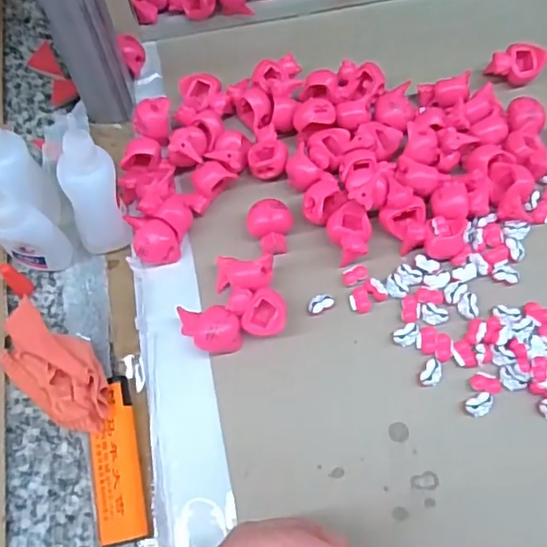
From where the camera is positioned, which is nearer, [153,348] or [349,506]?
[349,506]

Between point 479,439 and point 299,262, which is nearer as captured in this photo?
point 479,439

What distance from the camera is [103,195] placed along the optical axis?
0.31m

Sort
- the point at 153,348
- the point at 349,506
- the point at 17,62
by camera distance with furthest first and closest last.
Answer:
the point at 17,62
the point at 153,348
the point at 349,506

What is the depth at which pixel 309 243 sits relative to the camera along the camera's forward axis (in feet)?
1.12

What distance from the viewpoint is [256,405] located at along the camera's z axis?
1.003ft

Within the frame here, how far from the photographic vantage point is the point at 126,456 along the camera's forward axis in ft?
0.96

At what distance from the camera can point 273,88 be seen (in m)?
0.36

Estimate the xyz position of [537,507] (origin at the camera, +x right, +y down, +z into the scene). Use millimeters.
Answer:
(129, 115, 284)

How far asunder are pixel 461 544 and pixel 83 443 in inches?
7.69

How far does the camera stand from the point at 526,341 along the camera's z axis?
12.07 inches

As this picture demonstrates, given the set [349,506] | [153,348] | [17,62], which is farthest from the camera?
[17,62]

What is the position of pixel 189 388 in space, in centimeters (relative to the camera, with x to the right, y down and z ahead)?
(-4.5, 6.1, 30.9)

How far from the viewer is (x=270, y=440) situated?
29.9 centimetres

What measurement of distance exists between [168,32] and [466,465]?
338 mm

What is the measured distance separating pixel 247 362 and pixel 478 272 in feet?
0.45

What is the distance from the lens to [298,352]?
12.42 inches

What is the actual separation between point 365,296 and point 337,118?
116 millimetres

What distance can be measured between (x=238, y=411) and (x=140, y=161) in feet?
0.54

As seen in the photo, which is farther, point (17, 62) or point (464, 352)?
point (17, 62)

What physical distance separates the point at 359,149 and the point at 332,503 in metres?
0.20

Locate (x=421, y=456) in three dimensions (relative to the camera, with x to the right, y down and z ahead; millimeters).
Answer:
(75, 93, 294)

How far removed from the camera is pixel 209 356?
0.32 m
